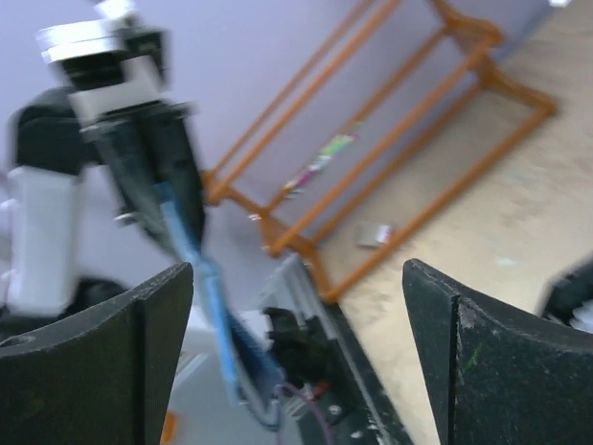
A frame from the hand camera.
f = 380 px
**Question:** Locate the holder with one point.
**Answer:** (226, 333)

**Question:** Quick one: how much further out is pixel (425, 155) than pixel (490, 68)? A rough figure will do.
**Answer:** 105 millimetres

